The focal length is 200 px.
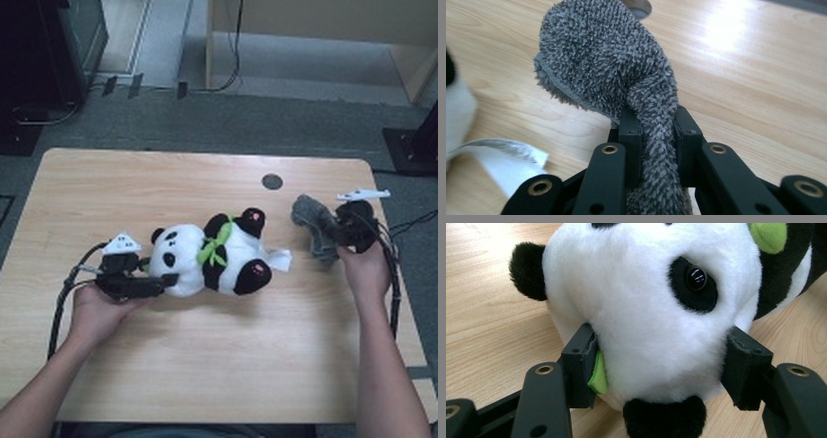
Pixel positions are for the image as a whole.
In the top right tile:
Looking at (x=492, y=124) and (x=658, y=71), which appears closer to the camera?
(x=658, y=71)

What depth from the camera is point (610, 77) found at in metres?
0.090

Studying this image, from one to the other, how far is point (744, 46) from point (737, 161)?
7.81 inches

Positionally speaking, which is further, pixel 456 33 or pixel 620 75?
pixel 456 33

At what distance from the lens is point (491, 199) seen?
0.481ft

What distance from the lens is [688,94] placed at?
19.0 centimetres

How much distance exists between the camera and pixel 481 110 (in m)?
0.179

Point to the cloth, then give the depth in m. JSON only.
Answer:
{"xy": [602, 57], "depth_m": 0.090}

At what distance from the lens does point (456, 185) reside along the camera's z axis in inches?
5.95

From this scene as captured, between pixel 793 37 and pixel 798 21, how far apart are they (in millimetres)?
32

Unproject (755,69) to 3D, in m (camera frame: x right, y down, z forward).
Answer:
(0.126, -0.040, 0.204)

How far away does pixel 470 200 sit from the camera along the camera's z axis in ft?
0.480

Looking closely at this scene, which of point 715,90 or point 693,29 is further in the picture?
point 693,29

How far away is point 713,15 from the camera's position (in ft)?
0.788

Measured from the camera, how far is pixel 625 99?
3.75 inches

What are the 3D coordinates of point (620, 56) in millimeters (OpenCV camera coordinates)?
(-7, -23, 89)

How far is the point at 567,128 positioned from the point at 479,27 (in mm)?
174

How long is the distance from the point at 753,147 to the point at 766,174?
0.023 m
